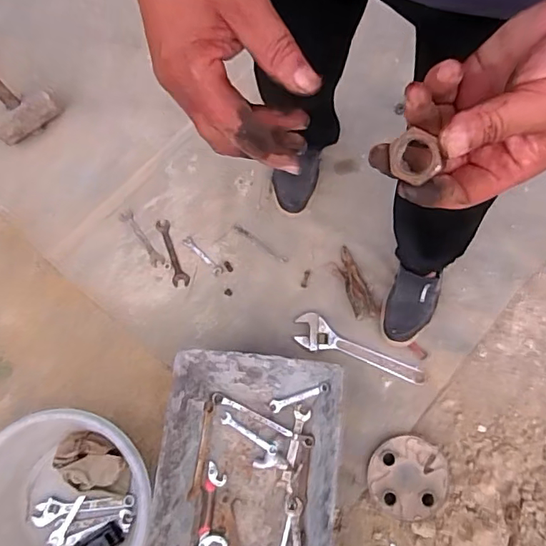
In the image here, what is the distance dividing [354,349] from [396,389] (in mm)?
116

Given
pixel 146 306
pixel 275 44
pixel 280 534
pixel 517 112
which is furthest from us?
pixel 146 306

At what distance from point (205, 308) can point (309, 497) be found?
0.43m

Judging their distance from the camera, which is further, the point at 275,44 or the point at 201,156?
the point at 201,156

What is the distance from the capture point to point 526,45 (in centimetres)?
27.2

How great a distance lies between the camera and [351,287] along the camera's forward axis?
3.435 feet

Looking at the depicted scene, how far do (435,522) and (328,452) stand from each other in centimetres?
24.9

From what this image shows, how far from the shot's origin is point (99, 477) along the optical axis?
0.97 meters

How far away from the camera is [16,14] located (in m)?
1.28

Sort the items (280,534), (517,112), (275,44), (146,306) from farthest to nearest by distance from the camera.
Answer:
(146,306), (280,534), (275,44), (517,112)

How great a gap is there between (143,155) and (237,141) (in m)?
0.93

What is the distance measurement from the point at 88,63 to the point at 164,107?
0.22m

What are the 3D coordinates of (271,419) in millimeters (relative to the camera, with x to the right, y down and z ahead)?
(1, 292, 1006)

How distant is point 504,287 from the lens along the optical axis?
1.03 metres

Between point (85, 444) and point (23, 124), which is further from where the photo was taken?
point (23, 124)

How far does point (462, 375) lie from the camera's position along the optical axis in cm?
100.8

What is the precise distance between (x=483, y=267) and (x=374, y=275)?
0.789 feet

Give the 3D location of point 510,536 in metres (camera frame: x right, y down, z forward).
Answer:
(0.443, 0.490, 0.895)

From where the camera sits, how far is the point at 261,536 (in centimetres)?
95.3

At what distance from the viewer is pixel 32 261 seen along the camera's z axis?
1150 mm

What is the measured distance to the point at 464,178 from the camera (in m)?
0.30

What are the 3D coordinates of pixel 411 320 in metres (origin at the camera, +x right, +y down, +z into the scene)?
(0.283, 0.097, 0.997)
